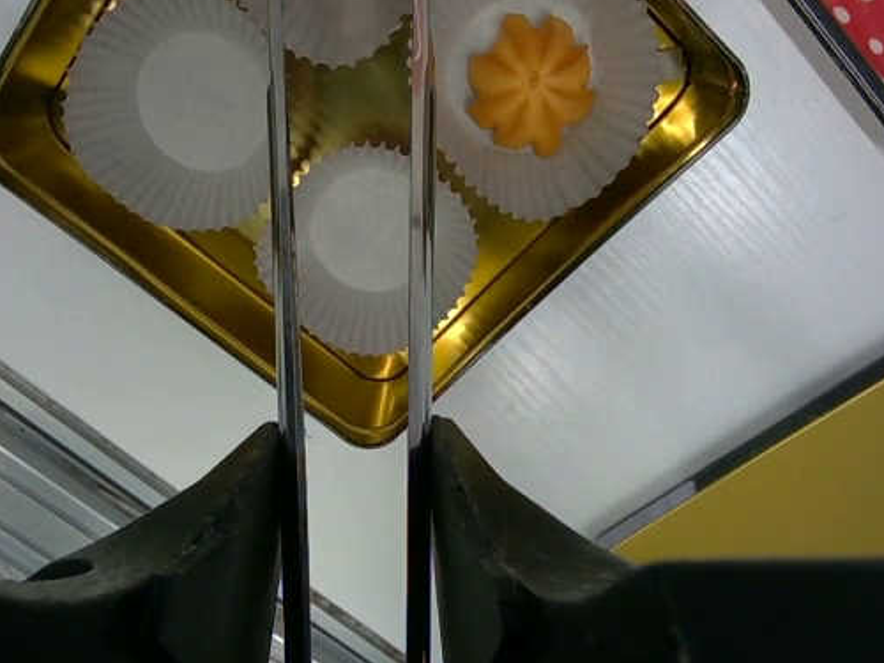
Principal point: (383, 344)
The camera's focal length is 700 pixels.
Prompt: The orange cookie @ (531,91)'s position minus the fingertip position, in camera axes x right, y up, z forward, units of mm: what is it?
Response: (53, 102, 79)

